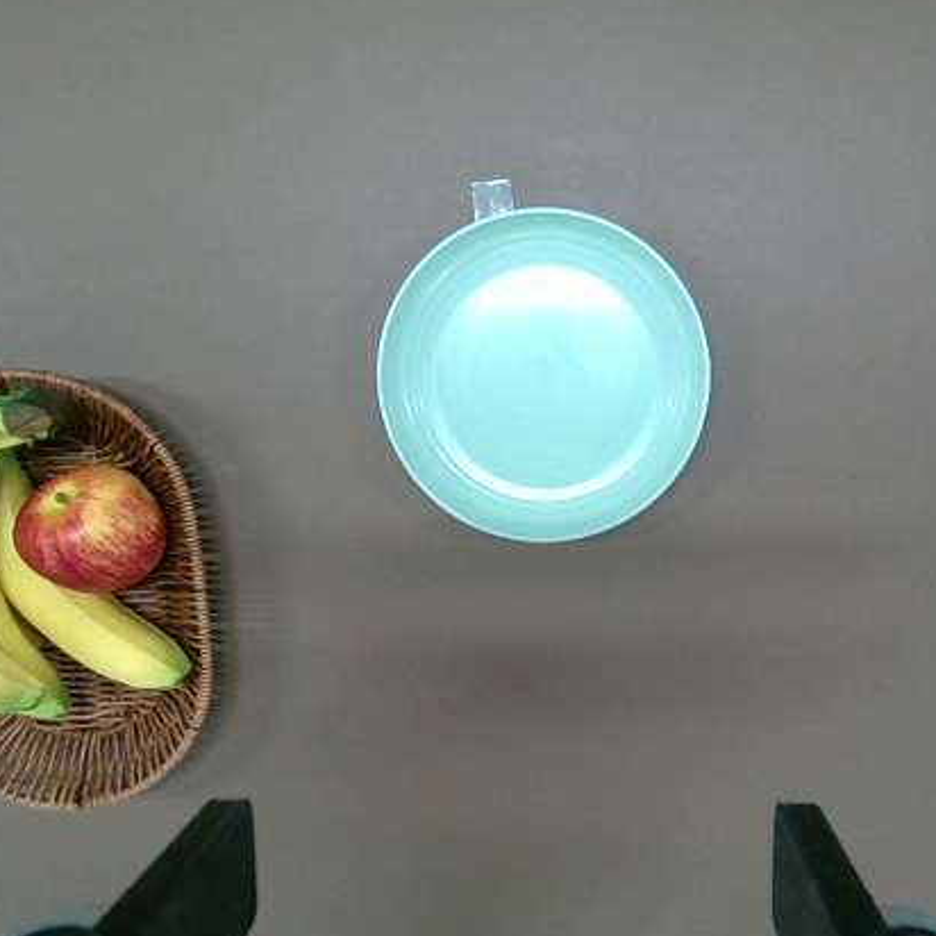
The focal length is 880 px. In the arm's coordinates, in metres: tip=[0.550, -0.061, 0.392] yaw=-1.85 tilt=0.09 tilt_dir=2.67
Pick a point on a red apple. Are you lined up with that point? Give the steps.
Red apple: pixel (89, 525)
Spot straight below the gripper: (567, 476)
Offset right in the image ≈ -0.268 m
Offset up in the image ≈ -0.015 m
Image right, in the arm's axes = (cos(yaw), sin(yaw)) = (cos(-1.85), sin(-1.85)) = (-0.276, -0.961)
Image up, in the arm's axes = (-sin(yaw), cos(yaw)) = (0.961, -0.276)
Move = offset right × image right + offset up × image up = -0.268 × (-0.276, -0.961) + (-0.015) × (0.961, -0.276) = (0.060, 0.262) m
New position = tip + move = (0.550, -0.061) + (0.060, 0.262) = (0.610, 0.201) m
Distance to move = √(0.060² + 0.262²) = 0.269 m
Lined up (within 0.02 m)? 0.269 ≥ 0.02, so no
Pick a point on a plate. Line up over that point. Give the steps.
Plate: pixel (544, 344)
Spot straight below the gripper: (567, 476)
Offset right in the image ≈ -0.013 m
Offset up in the image ≈ 0.082 m
Image right, in the arm's axes = (cos(yaw), sin(yaw)) = (cos(-1.85), sin(-1.85)) = (-0.276, -0.961)
Image up, in the arm's axes = (-sin(yaw), cos(yaw)) = (0.961, -0.276)
Move = offset right × image right + offset up × image up = -0.013 × (-0.276, -0.961) + 0.082 × (0.961, -0.276) = (0.082, -0.010) m
New position = tip + move = (0.550, -0.061) + (0.082, -0.010) = (0.632, -0.071) m
Distance to move = √(0.082² + (-0.010)²) = 0.083 m
Lined up before the move (within 0.02 m)? 0.083 ≥ 0.02, so no
